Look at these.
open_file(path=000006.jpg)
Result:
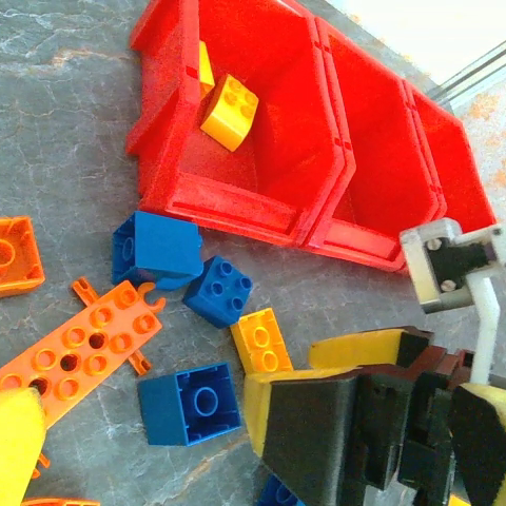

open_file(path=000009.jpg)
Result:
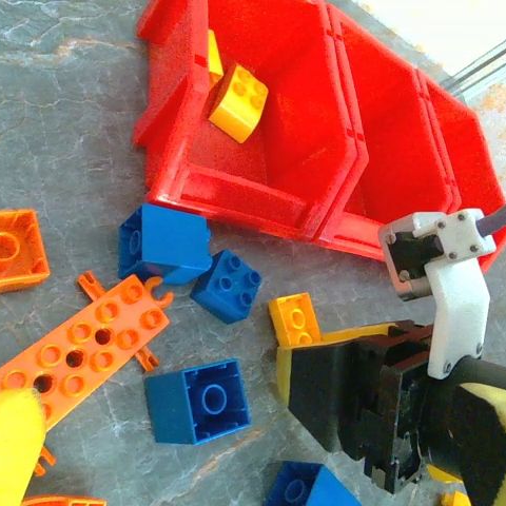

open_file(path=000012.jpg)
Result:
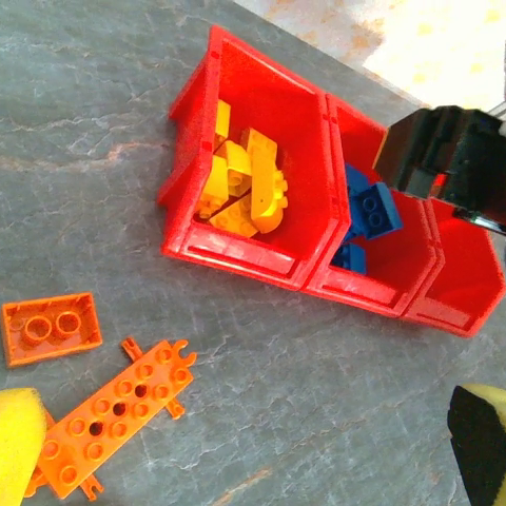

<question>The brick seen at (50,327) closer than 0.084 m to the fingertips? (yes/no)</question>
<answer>no</answer>
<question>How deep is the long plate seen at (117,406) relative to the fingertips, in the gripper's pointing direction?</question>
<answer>0.106 m</answer>
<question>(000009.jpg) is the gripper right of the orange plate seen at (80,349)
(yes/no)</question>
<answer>yes</answer>
